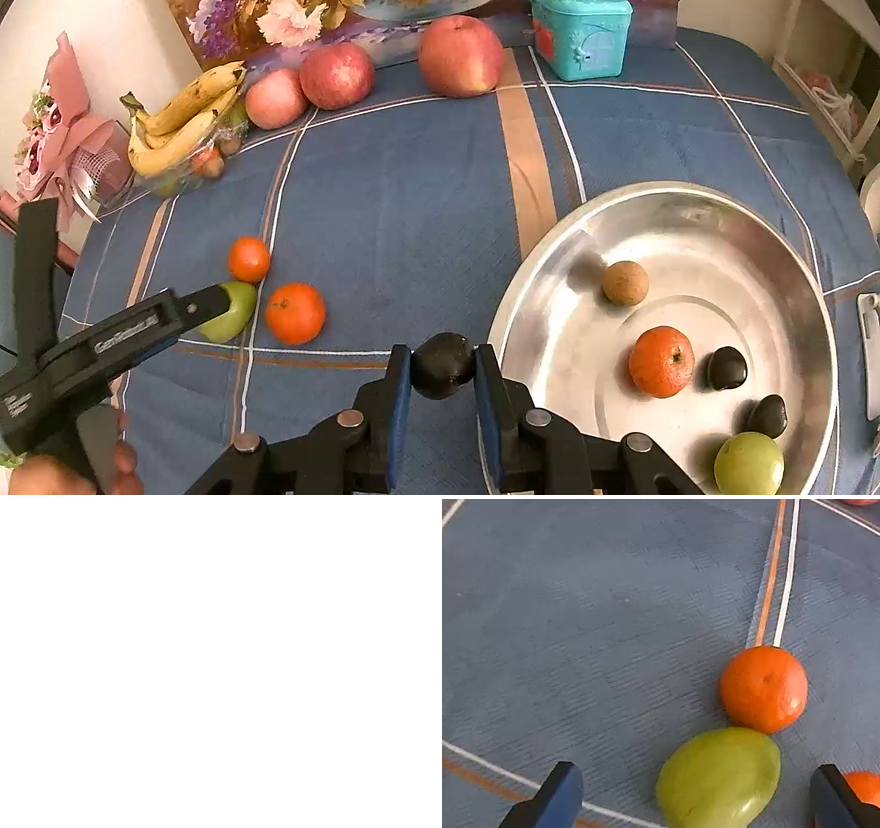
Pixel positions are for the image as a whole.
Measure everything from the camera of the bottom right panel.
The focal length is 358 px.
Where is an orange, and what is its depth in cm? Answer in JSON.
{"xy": [763, 689], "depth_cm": 13.5}
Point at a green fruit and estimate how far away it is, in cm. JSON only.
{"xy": [719, 783], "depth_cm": 11.3}
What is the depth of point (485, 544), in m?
0.16
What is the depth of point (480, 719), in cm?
12.9
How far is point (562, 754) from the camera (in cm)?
13.3
